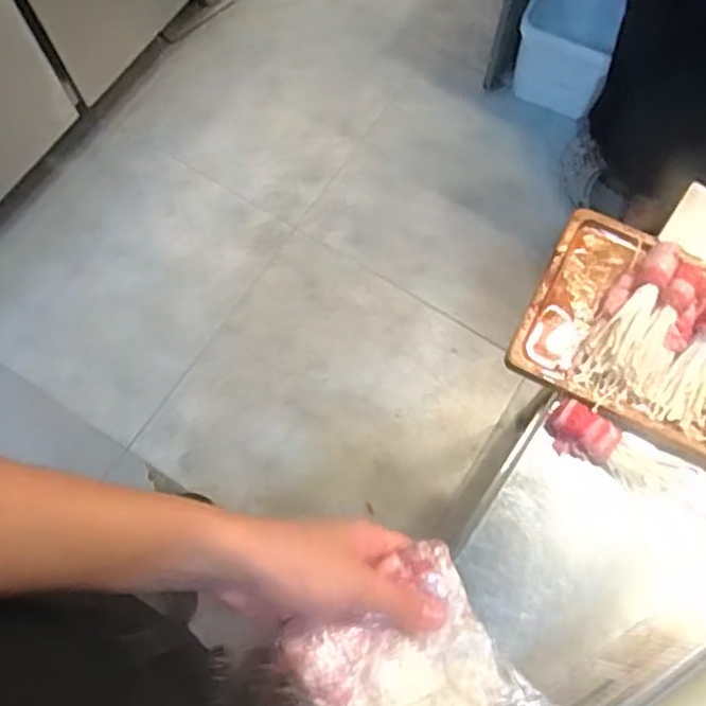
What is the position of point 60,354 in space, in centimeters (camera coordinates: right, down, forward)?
(-61.8, 0.3, 151.0)

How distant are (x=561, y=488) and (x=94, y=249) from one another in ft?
4.117

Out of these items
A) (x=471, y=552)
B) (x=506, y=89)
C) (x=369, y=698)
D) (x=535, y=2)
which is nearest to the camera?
(x=369, y=698)

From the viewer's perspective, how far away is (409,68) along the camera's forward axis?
1.723 metres

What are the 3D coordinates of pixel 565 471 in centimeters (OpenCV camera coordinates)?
(18.5, 10.3, 62.2)

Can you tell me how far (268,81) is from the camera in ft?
5.441

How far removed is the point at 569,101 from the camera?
1.630 meters

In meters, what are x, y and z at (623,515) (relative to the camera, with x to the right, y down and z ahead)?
(0.232, 0.139, 0.611)

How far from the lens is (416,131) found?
1.677 metres

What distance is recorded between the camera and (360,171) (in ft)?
5.386

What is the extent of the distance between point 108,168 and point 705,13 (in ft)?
3.966

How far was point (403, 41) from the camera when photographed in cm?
173.9

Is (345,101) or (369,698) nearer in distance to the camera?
(369,698)

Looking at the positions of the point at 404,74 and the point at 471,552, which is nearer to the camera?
the point at 471,552

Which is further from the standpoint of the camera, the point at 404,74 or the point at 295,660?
the point at 404,74

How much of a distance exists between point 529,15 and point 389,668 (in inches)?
56.88

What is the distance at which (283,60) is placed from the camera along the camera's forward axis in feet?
5.481

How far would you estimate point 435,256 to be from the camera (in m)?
1.575

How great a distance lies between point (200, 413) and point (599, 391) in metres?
1.007

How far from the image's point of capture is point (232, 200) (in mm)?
1625

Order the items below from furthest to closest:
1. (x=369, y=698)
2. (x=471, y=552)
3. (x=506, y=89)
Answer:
(x=506, y=89), (x=471, y=552), (x=369, y=698)

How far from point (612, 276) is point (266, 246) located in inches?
40.94

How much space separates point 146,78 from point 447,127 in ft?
2.280
